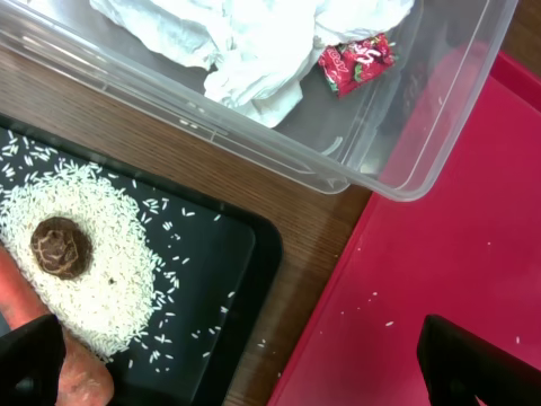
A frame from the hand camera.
Which one is closer to the lens, the point at (348, 298) or the point at (198, 146), in this image?
point at (198, 146)

Depth estimate for the point at (390, 24), please. I need it in metres. Number only.
0.281

Find the depth of the point at (361, 147). I need it in metres. Number only.
0.307

How far is the point at (339, 221) from me, looking through this camera? I need it in metres. Number only.
0.316

